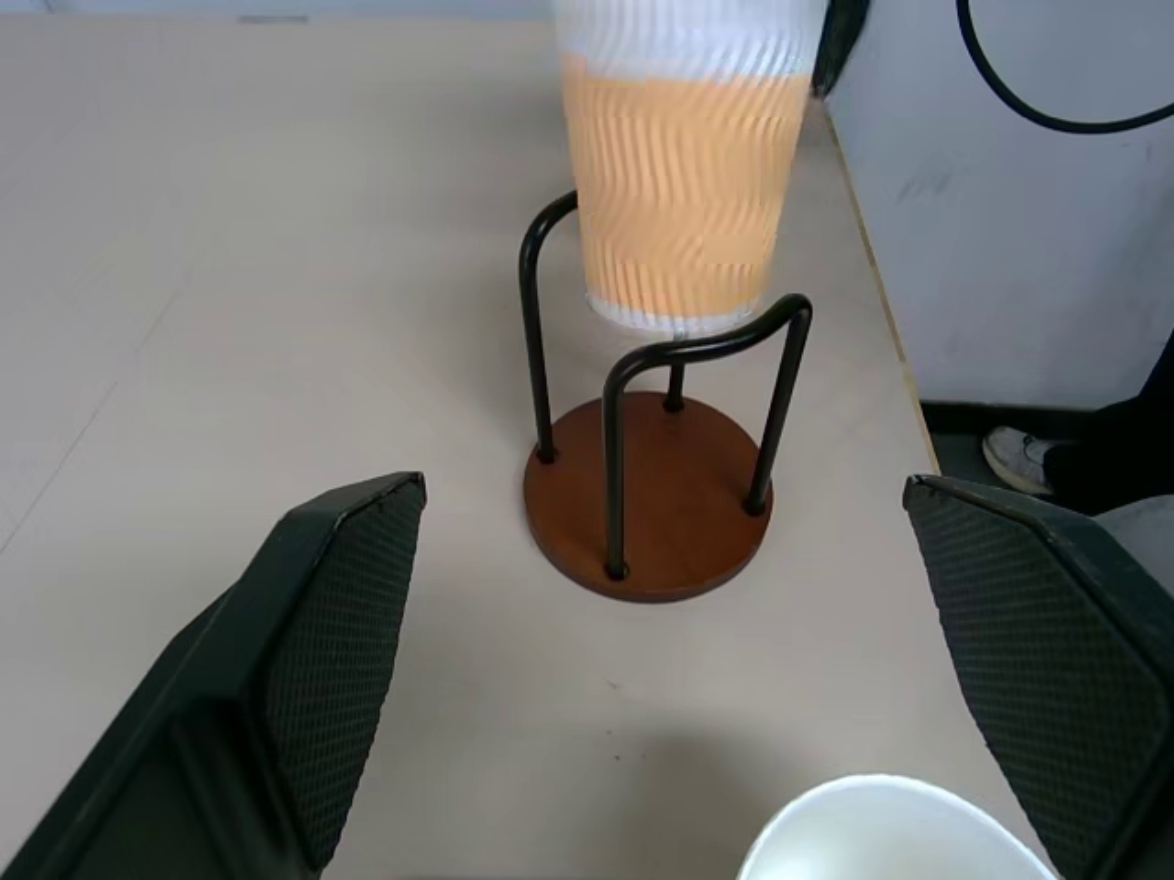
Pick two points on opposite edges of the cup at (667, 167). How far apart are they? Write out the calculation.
Real size ≈ 5.8 cm
Opposite edges: (575, 167), (789, 167)
Size in the image = 789 − 575 = 214 px
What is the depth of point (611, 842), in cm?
22.1
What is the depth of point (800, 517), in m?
0.296
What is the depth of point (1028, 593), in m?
0.075
